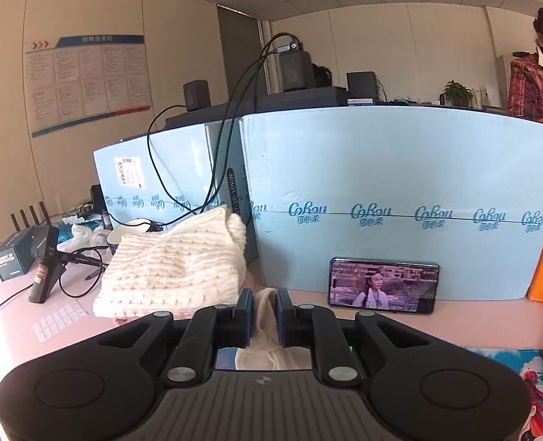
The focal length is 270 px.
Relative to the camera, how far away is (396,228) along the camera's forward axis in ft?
1.141

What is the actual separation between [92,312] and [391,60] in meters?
4.098

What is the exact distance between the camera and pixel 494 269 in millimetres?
310

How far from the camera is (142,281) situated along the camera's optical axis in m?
0.337

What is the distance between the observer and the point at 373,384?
4.9cm

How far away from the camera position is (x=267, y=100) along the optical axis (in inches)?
16.40

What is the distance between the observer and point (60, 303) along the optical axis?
445 millimetres

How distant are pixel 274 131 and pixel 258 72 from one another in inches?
5.82

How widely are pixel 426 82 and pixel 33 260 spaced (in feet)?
13.805

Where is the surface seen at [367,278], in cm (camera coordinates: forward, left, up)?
(37.4, -13.8, -8.2)

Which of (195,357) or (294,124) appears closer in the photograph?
(195,357)

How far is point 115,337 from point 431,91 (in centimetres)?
406.4

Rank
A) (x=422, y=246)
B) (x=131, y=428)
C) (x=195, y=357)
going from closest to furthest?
(x=131, y=428) < (x=195, y=357) < (x=422, y=246)

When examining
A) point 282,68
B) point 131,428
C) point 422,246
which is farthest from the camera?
point 282,68

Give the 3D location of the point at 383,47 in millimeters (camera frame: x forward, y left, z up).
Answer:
(3042, -1577, 2412)

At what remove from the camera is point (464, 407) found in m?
0.036

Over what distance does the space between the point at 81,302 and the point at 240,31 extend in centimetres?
394.1

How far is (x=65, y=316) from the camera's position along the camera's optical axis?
0.403 m

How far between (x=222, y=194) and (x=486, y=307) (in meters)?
0.480

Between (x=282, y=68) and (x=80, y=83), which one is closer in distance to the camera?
(x=282, y=68)

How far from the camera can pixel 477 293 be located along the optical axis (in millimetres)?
334

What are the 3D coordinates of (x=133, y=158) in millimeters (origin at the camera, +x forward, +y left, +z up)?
(550, 308, 142)
